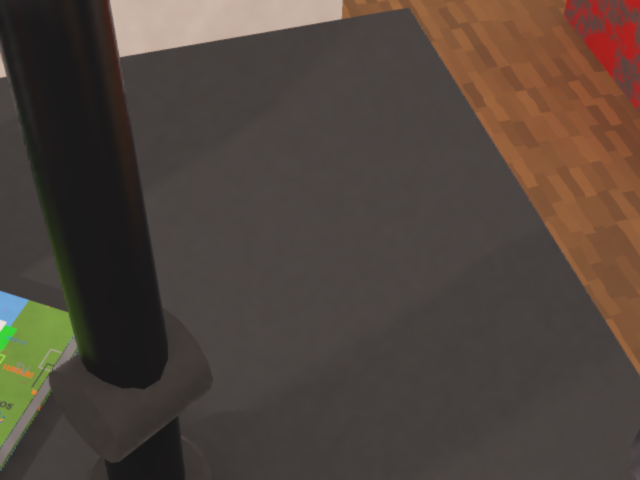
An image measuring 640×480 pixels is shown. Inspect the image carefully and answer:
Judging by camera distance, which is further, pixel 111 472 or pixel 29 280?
pixel 29 280

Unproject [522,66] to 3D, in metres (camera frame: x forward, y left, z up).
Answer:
(2.217, -0.403, 0.345)

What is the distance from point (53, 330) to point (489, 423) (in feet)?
0.930

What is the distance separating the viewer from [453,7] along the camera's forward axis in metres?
2.345

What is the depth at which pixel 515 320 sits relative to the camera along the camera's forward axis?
755mm

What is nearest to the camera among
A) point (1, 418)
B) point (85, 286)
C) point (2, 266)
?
point (85, 286)

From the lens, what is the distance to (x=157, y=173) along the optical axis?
0.841m

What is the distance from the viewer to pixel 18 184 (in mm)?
829

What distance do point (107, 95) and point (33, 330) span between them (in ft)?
1.108

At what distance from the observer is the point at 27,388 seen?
2.246 ft

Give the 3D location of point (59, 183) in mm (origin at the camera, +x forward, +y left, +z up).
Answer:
(434, 102, 22)

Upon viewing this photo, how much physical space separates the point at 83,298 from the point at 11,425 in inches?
8.63

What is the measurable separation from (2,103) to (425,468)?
1.499 feet

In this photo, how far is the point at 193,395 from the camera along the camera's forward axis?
552 millimetres

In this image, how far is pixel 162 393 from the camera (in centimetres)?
53.5

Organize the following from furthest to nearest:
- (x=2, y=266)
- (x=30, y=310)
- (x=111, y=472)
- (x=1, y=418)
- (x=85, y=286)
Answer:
(x=2, y=266) → (x=30, y=310) → (x=1, y=418) → (x=111, y=472) → (x=85, y=286)

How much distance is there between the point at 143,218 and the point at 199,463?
211 mm

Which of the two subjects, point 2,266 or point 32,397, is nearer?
point 32,397

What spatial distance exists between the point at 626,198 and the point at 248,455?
1435 millimetres

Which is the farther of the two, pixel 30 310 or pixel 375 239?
pixel 375 239

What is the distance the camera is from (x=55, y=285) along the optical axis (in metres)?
0.764

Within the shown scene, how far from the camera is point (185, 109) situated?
892mm

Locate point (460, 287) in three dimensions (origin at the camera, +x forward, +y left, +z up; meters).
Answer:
(0.773, -0.097, -0.033)
